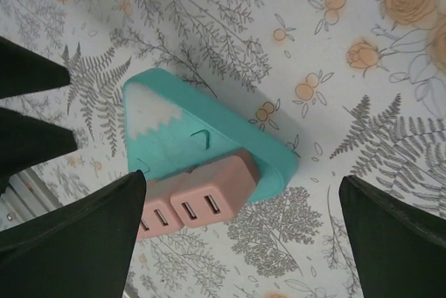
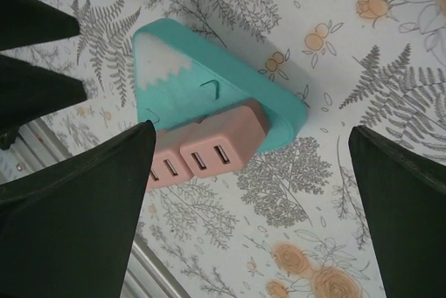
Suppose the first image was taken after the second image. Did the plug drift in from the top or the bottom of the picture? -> the top
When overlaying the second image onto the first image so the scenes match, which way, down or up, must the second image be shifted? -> down
